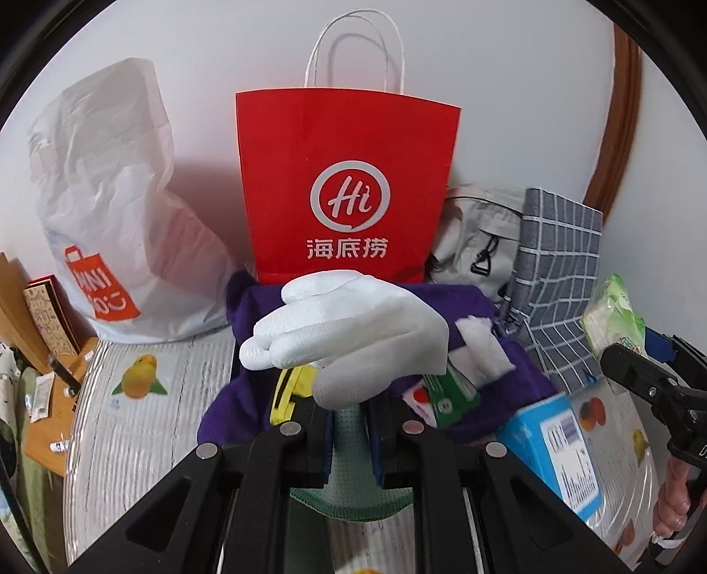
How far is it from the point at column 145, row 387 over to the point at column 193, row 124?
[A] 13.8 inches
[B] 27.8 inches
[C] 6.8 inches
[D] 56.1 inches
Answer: [A] 13.8 inches
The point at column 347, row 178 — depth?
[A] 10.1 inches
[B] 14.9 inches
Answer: [A] 10.1 inches
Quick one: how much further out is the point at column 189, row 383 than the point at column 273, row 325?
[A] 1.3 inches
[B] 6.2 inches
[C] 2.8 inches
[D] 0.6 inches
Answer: [B] 6.2 inches
